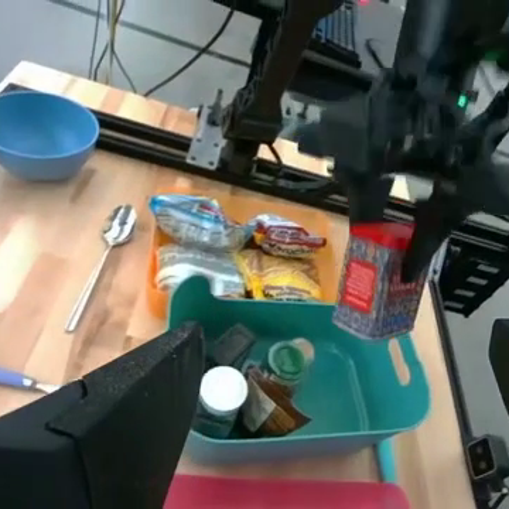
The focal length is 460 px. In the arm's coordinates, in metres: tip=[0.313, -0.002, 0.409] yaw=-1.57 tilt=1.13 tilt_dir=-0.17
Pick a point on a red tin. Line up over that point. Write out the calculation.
Red tin: at (378, 287)
Spot straight below the gripper: below the picture
Offset right in the picture ≈ 0.094 m
Offset up in the picture ≈ 0.154 m
Picture right, in the arm's axes = (cos(yaw), sin(yaw)) = (cos(-1.57), sin(-1.57)) = (0.001, -1.000)
Picture up, in the arm's axes = (-sin(yaw), cos(yaw)) = (1.000, 0.001)
Move = offset right × picture right + offset up × picture up = 0.094 × (0.001, -1.000) + 0.154 × (1.000, 0.001) = (0.154, -0.094) m
New position = tip + move = (0.313, -0.002) + (0.154, -0.094) = (0.467, -0.096) m
Length of the move = √(0.154² + (-0.094)²) = 0.180 m
Lined up to begin with (within 0.02 m)? 0.180 ≥ 0.02, so no
